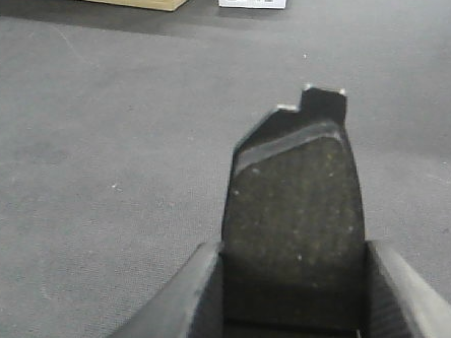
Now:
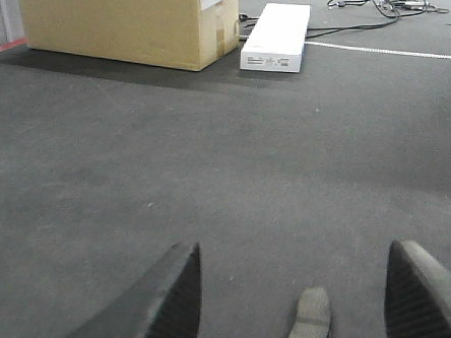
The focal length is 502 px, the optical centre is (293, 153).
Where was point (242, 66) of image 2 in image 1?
[221, 3]
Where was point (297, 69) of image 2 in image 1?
[282, 5]
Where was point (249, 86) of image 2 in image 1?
[229, 28]
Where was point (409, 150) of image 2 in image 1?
[406, 104]
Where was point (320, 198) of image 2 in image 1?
hidden
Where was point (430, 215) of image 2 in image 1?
[427, 188]
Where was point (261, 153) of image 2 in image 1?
[241, 115]
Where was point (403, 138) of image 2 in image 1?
[399, 89]
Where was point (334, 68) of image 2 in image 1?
[324, 1]
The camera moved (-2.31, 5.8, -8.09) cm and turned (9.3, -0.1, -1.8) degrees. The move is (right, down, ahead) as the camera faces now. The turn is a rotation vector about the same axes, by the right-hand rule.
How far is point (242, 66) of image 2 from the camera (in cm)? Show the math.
Match in image 1: (221, 3)
Lens distortion: small
With the camera's turn undone = (221, 3) rotated by (-9.3, 0.1, 1.8) degrees = (228, 86)
Parallax in y = 86 - 66 = 20 px
Pixels from centre = 86 - 153 = -67 px
Depth = (focal length · move down - pixels from centre · move ahead) / parallax = (502 · 5.8 - (-67) · (-8.09)) / 20 = (2911.6 - 542.03) / 20 = 2369.57 / 20 = 118.5 cm
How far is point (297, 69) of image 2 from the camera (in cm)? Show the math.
Match in image 1: (282, 5)
Lens distortion: small
With the camera's turn undone = (282, 5) rotated by (-9.3, 0.1, 1.8) degrees = (286, 90)
Parallax in y = 90 - 69 = 21 px
Pixels from centre = 90 - 153 = -63 px
Depth = (focal length · move down - pixels from centre · move ahead) / parallax = (502 · 5.8 - (-63) · (-8.09)) / 21 = (2911.6 - 509.67) / 21 = 2401.93 / 21 = 114.4 cm
